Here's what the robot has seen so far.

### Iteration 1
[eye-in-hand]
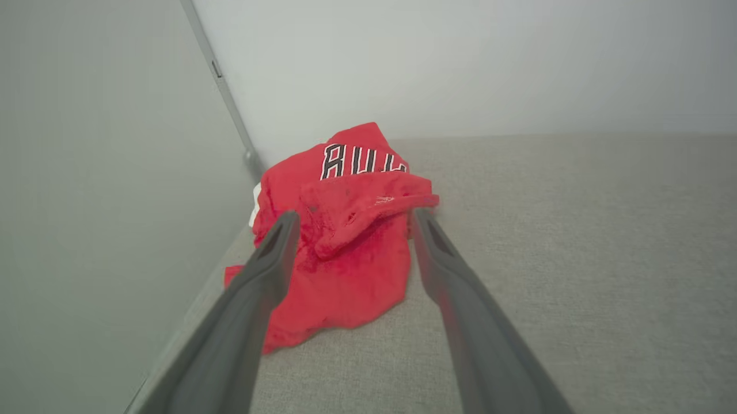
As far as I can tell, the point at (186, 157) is 548 millimetres from the camera.
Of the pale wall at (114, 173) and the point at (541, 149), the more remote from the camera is the pale wall at (114, 173).
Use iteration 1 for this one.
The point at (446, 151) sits 397 millimetres from the camera.

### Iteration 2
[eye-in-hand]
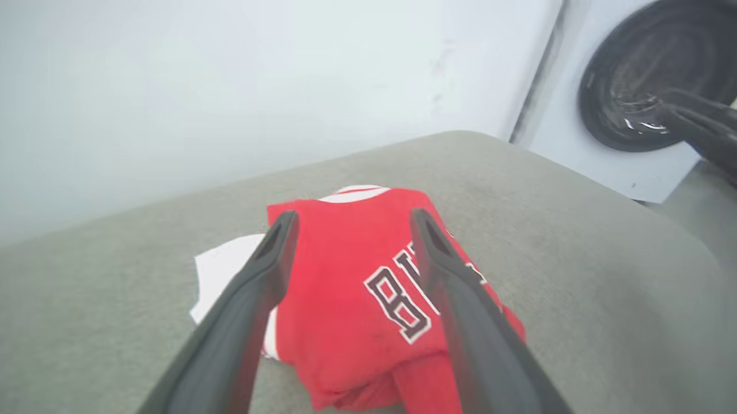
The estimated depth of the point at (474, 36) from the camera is 703 millimetres.
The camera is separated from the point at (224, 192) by 369 millimetres.
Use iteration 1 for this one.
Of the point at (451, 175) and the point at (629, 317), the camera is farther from the point at (451, 175).

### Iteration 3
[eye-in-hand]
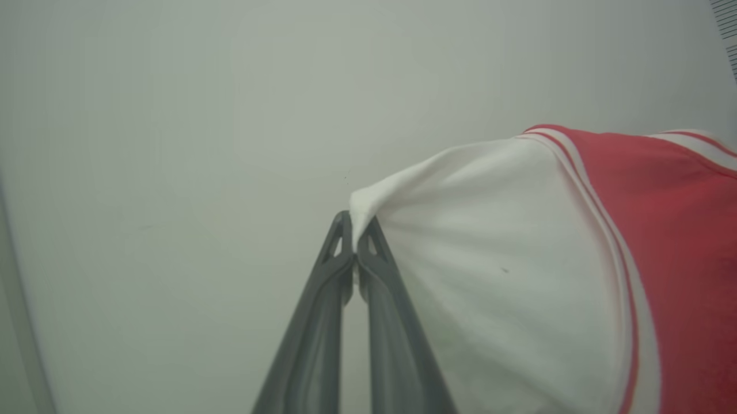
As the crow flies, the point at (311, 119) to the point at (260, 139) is 118 millimetres.
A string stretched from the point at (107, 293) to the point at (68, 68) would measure 416 millimetres.

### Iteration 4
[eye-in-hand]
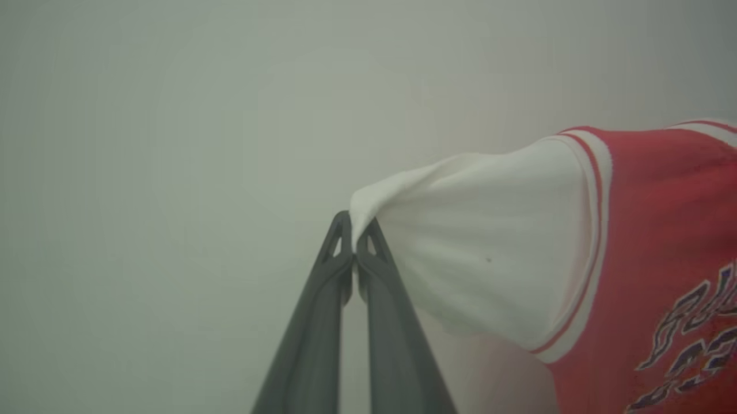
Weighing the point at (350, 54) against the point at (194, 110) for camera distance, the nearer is the point at (194, 110).
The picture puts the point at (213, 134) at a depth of 302 millimetres.
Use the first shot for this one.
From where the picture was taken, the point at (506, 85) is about 528 millimetres away.
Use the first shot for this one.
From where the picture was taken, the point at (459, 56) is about 517 millimetres away.
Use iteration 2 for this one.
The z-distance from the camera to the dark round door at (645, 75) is 951 millimetres.
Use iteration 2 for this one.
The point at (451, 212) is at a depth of 357 millimetres.
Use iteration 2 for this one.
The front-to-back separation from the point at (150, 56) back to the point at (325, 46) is 125 millimetres.
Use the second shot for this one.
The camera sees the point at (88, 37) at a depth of 355 millimetres.
